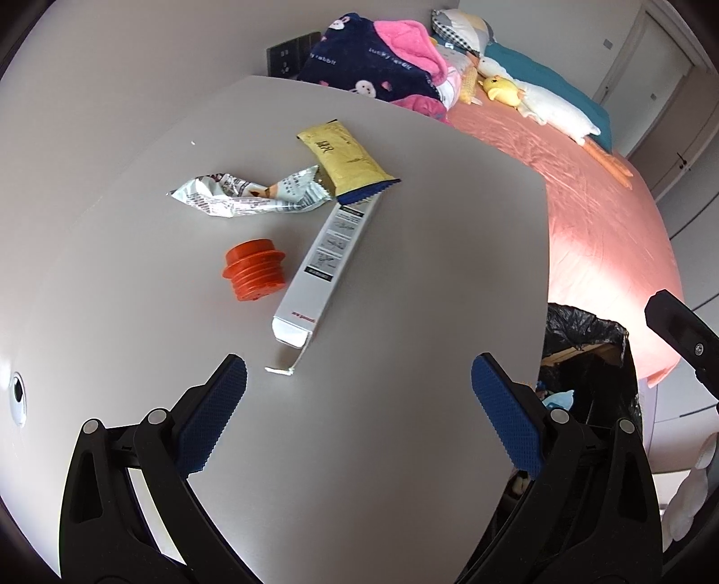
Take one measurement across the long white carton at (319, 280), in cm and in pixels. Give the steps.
Real size ≈ 2.6 cm
Edges: (298, 270), (334, 288)
Size in pixels = √((334 - 298)² + (288 - 270)²) = 40 px
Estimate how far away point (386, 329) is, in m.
0.192
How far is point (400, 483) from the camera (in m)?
0.148
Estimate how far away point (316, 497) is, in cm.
13.7
